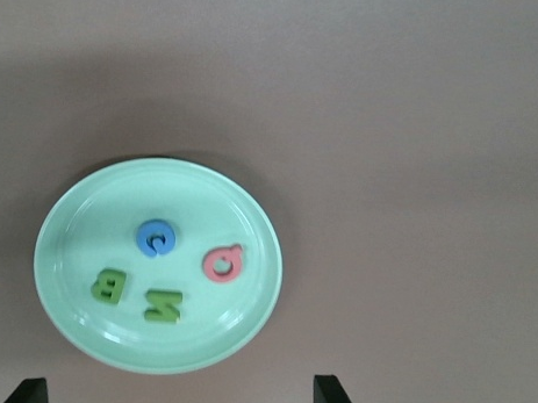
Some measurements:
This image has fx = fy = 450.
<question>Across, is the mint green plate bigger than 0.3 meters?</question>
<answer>No</answer>
